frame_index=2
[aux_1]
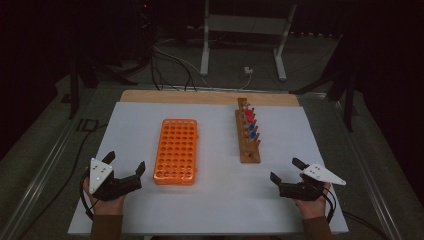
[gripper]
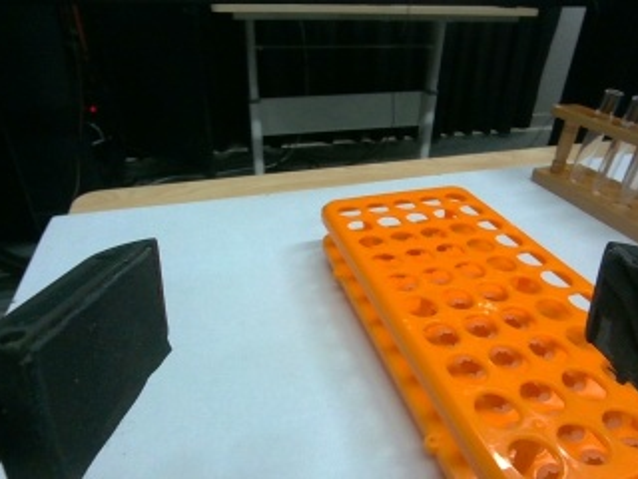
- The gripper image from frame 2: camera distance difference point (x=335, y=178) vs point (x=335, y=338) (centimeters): 26
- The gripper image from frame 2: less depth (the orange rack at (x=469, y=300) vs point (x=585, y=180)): orange rack at (x=469, y=300)
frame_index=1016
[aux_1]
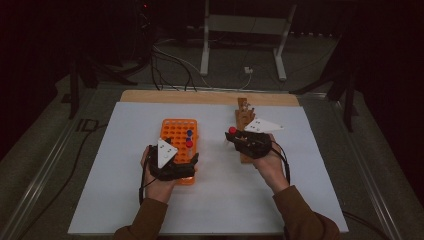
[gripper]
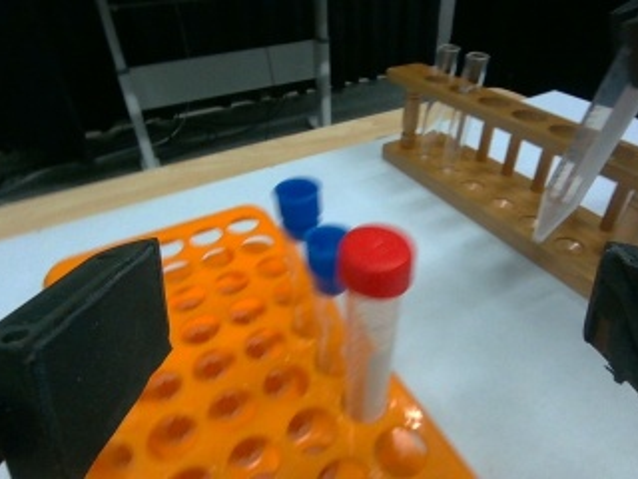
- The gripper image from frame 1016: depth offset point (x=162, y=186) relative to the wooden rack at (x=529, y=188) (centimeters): 9
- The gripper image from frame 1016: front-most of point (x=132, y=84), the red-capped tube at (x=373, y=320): red-capped tube at (x=373, y=320)
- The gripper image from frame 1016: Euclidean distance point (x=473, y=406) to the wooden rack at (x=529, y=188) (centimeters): 20
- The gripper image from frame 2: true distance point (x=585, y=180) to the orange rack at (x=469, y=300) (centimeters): 31
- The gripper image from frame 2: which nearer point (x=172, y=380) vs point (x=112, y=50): point (x=172, y=380)
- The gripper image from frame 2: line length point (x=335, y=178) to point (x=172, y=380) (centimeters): 34
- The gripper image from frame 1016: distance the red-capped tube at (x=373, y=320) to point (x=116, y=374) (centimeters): 7
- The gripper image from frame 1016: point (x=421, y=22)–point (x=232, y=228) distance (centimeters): 256
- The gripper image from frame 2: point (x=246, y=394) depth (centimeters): 24
